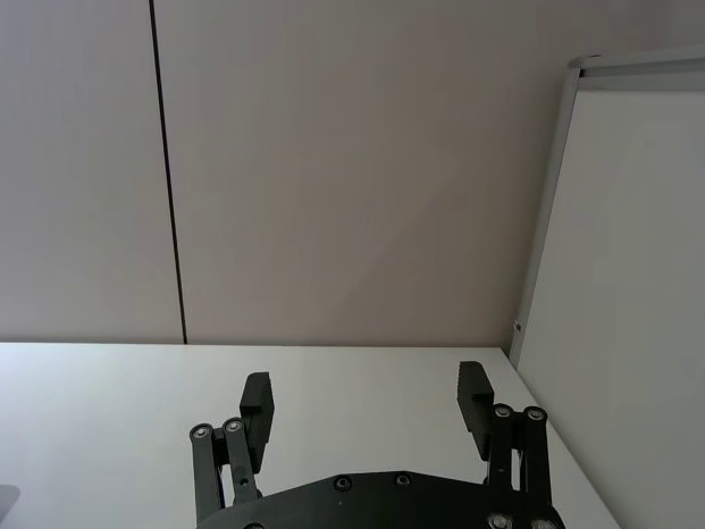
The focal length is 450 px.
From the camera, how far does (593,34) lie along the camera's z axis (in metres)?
0.454

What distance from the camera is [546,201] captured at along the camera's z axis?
1.673ft

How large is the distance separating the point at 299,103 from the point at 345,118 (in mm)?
52

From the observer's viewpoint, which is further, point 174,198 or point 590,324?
point 174,198

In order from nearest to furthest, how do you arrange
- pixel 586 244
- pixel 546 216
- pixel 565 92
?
pixel 586 244 < pixel 565 92 < pixel 546 216

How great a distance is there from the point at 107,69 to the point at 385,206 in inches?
12.88

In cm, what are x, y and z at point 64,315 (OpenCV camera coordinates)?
(-36.7, 6.4, 56.4)

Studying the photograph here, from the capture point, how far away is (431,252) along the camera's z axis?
55.0cm

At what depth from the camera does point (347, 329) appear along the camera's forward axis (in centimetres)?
59.4

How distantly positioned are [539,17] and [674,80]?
16.6 cm

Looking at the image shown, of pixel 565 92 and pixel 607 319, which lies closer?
pixel 607 319

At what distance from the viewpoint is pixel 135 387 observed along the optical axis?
493 millimetres

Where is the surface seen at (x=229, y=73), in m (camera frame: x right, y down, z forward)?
(-0.128, -0.199, 0.463)

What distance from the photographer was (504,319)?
591 millimetres

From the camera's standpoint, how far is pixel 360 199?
52.1 cm

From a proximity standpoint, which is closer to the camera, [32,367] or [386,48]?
[386,48]

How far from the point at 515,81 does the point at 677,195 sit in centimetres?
21.3

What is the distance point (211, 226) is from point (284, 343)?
18.2cm

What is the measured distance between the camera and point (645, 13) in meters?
0.445

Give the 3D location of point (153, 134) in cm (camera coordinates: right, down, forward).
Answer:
(-21.6, -14.2, 48.4)

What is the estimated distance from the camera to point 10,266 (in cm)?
53.5

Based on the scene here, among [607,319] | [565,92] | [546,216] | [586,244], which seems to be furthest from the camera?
[546,216]

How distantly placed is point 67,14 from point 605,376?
618 mm
